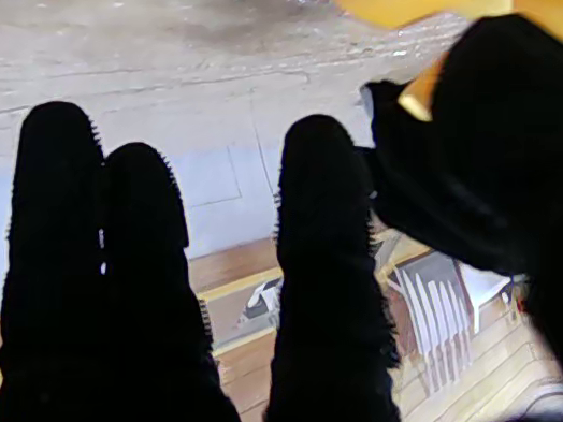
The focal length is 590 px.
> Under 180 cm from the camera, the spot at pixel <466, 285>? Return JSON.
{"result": true}
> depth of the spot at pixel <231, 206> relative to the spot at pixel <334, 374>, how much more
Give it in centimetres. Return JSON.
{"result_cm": 52.0}
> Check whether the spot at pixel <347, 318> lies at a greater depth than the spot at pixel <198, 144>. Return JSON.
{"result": false}
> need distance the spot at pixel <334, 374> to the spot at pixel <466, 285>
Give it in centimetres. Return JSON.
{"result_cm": 85.0}
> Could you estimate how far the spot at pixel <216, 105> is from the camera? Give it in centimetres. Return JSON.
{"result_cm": 38.7}
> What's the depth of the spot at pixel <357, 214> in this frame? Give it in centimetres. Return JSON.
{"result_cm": 11.4}
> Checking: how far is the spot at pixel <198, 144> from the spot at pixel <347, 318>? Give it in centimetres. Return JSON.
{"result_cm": 44.4}
